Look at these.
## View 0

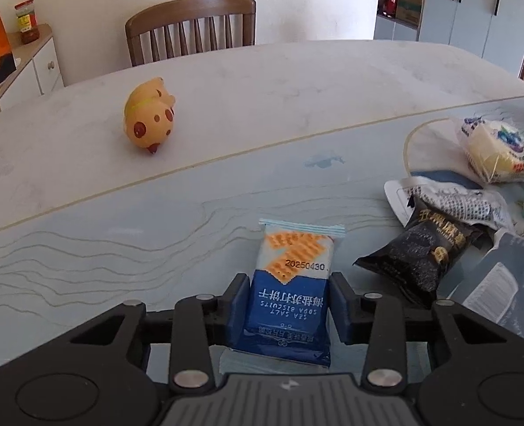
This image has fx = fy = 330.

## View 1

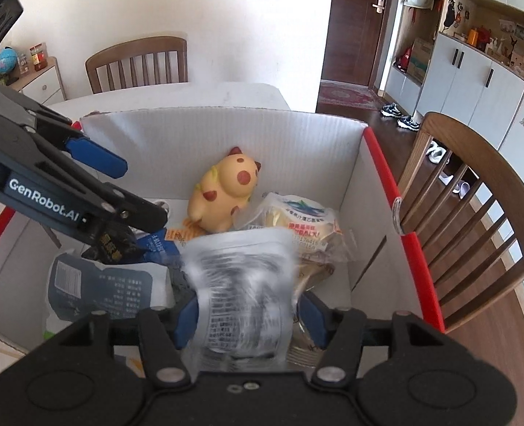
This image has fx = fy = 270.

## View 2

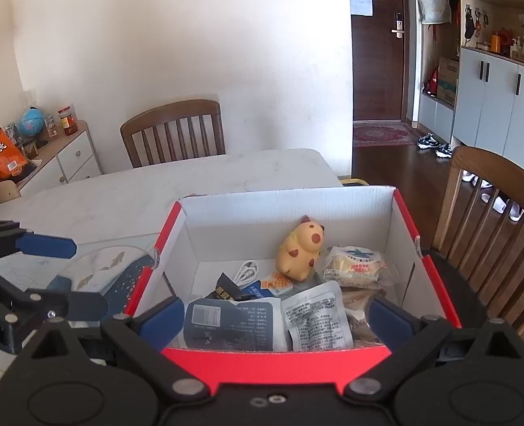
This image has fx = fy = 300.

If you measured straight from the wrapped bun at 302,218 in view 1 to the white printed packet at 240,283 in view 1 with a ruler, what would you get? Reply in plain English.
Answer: The direct distance between the wrapped bun at 302,218 in view 1 and the white printed packet at 240,283 in view 1 works out to 8.5 cm.
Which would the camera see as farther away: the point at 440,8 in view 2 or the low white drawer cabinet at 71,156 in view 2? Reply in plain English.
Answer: Between the point at 440,8 in view 2 and the low white drawer cabinet at 71,156 in view 2, the more distant from the lens is the point at 440,8 in view 2.
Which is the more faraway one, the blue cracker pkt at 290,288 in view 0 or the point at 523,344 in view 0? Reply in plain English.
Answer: Comparing the point at 523,344 in view 0 and the blue cracker pkt at 290,288 in view 0, the more distant object is the blue cracker pkt at 290,288 in view 0.
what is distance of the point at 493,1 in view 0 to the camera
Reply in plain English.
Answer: The z-distance from the camera to the point at 493,1 in view 0 is 147.2 cm.
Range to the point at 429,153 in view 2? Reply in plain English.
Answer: The z-distance from the camera to the point at 429,153 in view 2 is 232.7 cm.
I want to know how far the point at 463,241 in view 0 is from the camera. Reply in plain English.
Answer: The point at 463,241 in view 0 has a depth from the camera of 16.5 cm.
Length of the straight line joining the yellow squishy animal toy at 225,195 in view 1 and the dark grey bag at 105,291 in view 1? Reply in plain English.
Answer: A string stretched from the yellow squishy animal toy at 225,195 in view 1 to the dark grey bag at 105,291 in view 1 would measure 12.1 cm.
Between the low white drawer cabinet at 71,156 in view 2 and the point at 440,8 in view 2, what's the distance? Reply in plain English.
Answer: distance from the low white drawer cabinet at 71,156 in view 2 to the point at 440,8 in view 2 is roughly 307.9 cm
